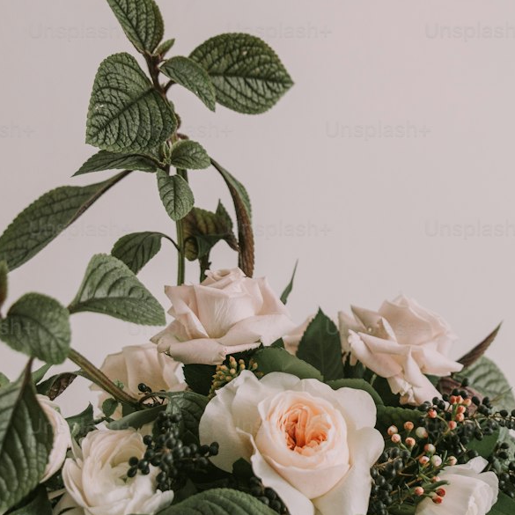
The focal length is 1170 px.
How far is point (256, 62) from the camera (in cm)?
73.4
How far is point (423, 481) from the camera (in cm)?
68.2
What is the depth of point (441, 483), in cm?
68.0
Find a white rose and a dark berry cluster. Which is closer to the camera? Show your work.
White rose: pixel (299, 443), depth ≈ 64.0 cm
Dark berry cluster: pixel (445, 448), depth ≈ 70.8 cm
Depths: 64.0 < 70.8
Answer: white rose
